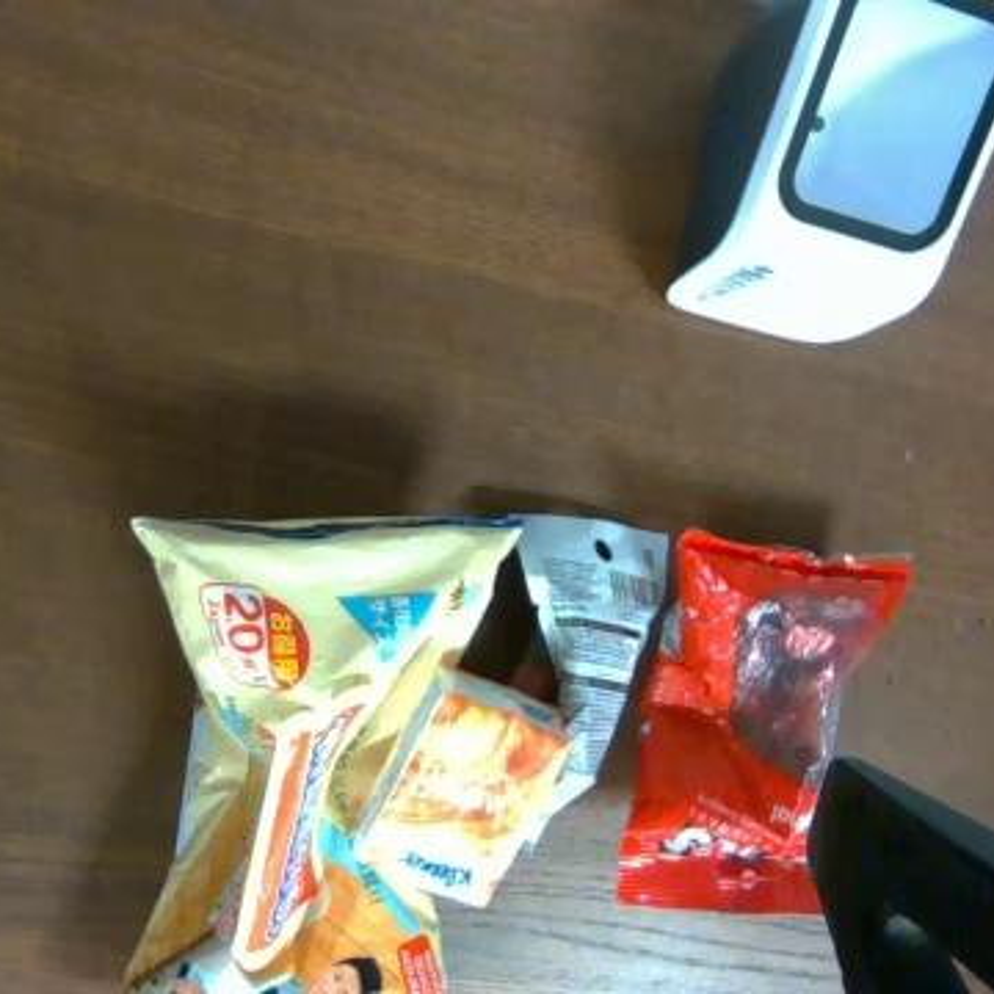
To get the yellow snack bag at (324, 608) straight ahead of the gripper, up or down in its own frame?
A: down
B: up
A
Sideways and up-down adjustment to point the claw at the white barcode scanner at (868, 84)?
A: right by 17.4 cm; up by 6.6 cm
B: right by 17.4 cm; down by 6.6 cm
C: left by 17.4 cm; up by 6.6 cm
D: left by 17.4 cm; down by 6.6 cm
A
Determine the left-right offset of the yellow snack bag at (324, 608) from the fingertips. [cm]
left by 1.6 cm
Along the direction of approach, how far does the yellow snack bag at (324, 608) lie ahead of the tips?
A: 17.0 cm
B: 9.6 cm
A
